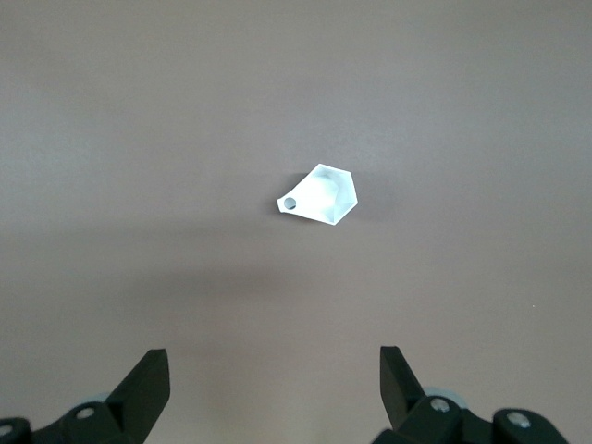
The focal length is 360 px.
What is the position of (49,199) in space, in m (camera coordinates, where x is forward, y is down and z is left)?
(0.591, -0.040, 0.414)

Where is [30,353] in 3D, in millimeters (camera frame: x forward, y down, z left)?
(625, 230, 473)

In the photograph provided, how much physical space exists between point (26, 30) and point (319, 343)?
69.6 centimetres

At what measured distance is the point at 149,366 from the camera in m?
0.141

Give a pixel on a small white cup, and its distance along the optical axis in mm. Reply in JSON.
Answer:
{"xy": [321, 196], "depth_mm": 545}

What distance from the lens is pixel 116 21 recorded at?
21.91 inches

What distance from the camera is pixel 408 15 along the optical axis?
557mm

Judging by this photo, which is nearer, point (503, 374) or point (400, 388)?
point (400, 388)

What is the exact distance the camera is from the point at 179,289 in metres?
0.612

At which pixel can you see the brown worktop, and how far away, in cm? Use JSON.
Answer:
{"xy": [140, 121], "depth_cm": 57.6}

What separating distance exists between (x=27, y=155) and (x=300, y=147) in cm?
44.8

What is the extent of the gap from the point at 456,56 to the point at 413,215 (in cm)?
26.2

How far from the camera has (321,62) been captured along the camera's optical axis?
1.856 ft

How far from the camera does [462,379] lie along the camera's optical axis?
0.636m

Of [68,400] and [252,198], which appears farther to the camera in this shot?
[68,400]

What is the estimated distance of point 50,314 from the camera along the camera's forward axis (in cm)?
61.6

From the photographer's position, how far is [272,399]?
639 mm

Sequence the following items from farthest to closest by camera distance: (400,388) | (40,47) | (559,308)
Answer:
(559,308), (40,47), (400,388)

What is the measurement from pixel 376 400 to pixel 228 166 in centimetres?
48.8
